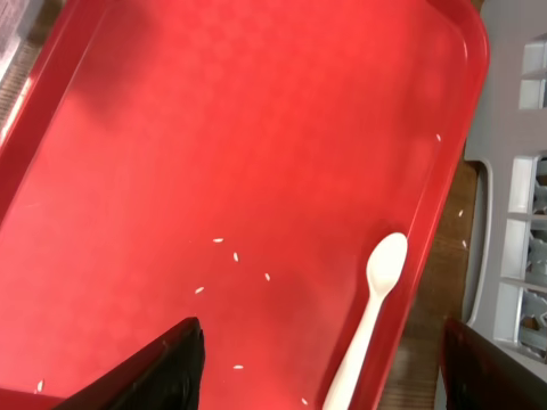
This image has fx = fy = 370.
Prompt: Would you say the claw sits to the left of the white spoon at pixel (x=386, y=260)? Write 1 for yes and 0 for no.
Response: 1

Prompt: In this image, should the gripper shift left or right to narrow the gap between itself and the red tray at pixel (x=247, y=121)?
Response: left

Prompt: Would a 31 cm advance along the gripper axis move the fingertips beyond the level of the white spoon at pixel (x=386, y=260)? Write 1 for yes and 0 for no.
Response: 1

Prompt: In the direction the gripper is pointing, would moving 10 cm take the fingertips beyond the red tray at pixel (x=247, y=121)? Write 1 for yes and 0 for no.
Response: 0

